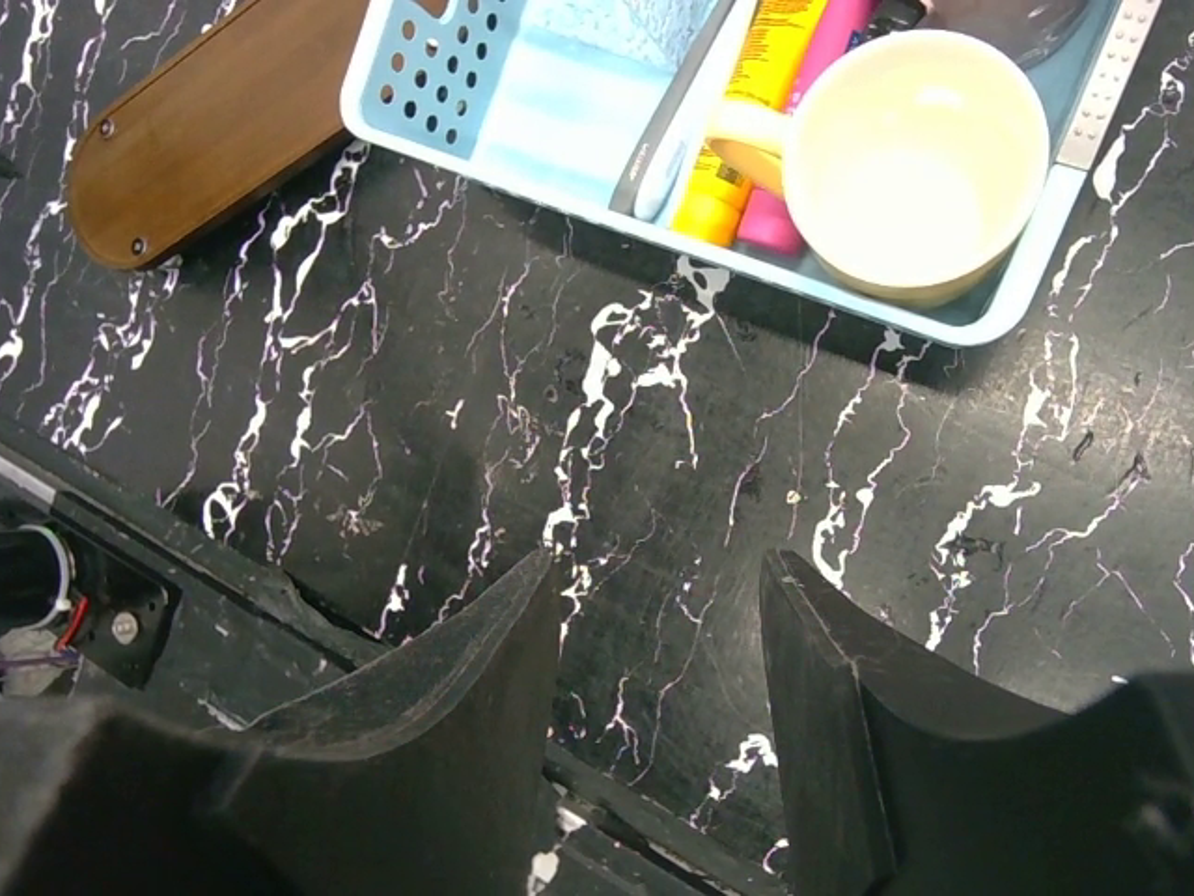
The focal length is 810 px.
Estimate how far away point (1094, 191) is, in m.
0.331
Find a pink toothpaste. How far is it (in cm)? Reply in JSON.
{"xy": [765, 232], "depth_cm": 34.9}
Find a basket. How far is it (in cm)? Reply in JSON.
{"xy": [508, 88], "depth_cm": 41.7}
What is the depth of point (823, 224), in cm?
26.2
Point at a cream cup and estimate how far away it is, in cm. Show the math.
Position in the image: (903, 159)
Endpoints: (802, 236), (997, 50)
Apparent span = √((997 − 802)² + (236 − 50)²) = 269 px
Physical span ≈ 7.9 cm
Distance = focal length × physical span / apparent span = 810 × 7.9 / 269 = 23.8 cm
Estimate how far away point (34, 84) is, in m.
0.538
